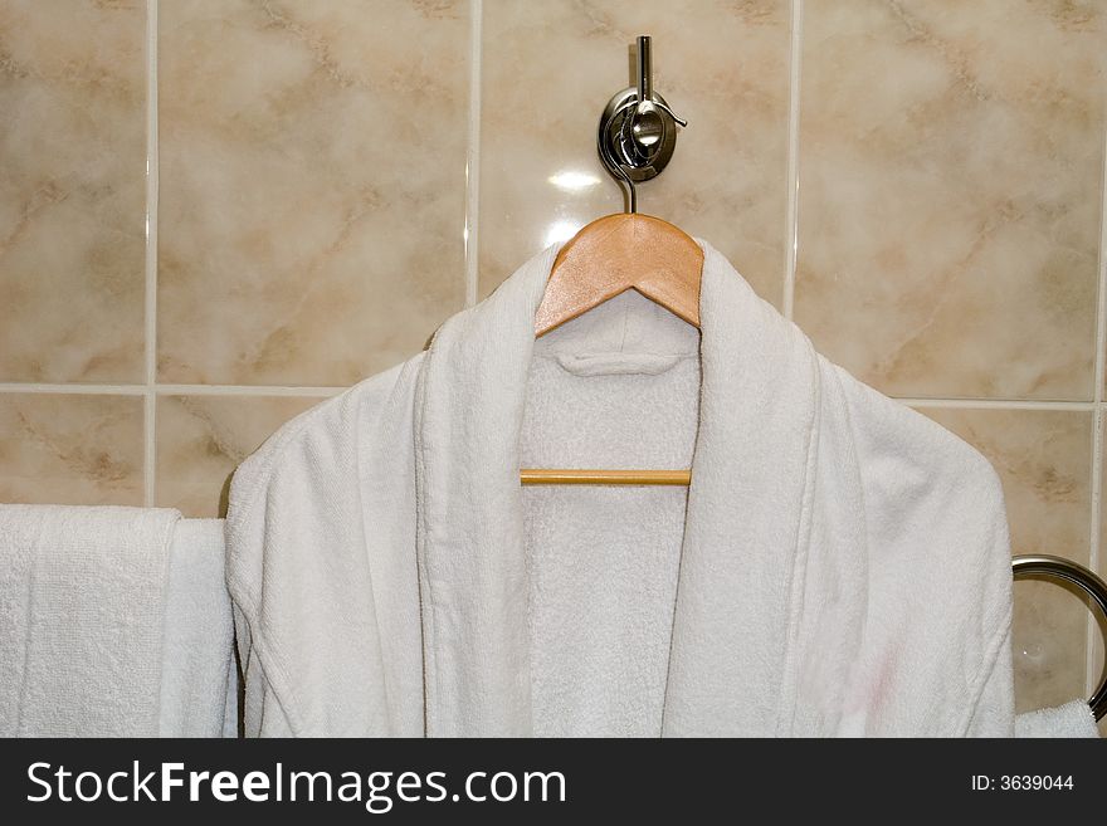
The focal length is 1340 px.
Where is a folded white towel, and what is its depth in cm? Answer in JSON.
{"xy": [199, 638], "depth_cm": 90.4}
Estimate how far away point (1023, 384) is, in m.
1.078
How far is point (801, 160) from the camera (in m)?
1.050
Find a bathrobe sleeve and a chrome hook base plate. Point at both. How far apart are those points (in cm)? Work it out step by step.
Bathrobe sleeve: at (328, 571), depth ~ 86.9 cm
Chrome hook base plate: at (623, 136), depth ~ 101.1 cm
Gap across the image ~ 36.9 cm
Depth gap = 101.1 - 86.9 = 14.2 cm
Straight-line distance = sqrt(gap across the image**2 + depth gap**2) = sqrt(36.9**2 + 14.2**2) = 39.5 cm
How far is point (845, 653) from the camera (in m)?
0.878
